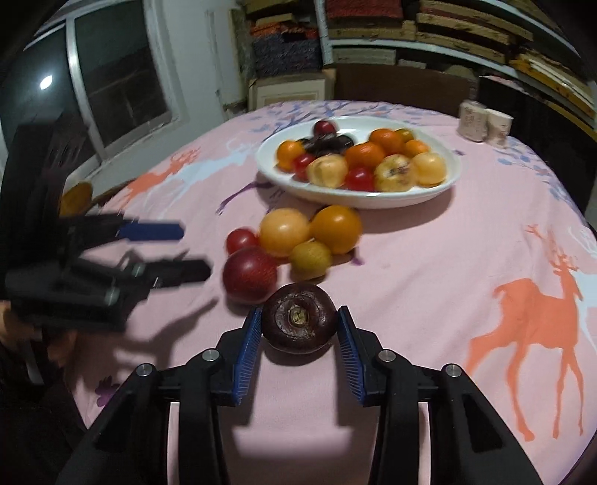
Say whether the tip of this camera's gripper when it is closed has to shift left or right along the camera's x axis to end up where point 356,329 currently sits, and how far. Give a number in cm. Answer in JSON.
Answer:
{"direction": "right", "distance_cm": 2.4}

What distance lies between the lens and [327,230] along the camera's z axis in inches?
6.42

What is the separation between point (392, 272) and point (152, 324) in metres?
0.191

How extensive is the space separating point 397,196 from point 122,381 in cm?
25.8

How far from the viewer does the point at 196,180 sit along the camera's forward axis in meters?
0.309

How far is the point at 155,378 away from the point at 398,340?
0.418 ft

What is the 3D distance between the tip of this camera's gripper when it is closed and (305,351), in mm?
24

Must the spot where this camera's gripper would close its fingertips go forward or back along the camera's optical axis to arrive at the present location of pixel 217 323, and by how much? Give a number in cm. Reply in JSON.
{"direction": "forward", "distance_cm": 1.9}

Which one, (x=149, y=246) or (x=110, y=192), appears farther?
(x=110, y=192)

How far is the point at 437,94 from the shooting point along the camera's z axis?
0.873m

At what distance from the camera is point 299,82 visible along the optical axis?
3.858 ft

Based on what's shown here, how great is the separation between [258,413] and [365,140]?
1.213 feet

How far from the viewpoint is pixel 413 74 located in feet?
2.851

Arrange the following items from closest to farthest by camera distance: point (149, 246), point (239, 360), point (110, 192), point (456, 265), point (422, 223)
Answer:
1. point (239, 360)
2. point (456, 265)
3. point (422, 223)
4. point (149, 246)
5. point (110, 192)

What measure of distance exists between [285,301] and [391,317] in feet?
0.230

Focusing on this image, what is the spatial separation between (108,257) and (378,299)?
11.96 inches

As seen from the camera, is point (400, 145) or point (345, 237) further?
point (400, 145)

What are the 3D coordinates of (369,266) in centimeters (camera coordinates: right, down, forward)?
(5.2, 0.9, 16.9)

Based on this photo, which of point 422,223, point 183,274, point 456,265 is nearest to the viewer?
point 183,274

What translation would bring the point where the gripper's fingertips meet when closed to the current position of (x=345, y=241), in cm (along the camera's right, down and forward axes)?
(3.1, -4.6, 3.2)

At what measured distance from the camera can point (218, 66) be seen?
110.0cm

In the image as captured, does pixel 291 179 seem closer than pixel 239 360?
No

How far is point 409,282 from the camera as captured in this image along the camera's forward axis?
0.152m

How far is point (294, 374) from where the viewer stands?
11.9 centimetres

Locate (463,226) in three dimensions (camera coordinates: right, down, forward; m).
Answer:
(0.159, -0.027, 0.182)

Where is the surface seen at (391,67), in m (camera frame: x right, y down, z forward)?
(0.519, -1.062, 0.903)

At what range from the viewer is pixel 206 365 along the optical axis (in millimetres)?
70
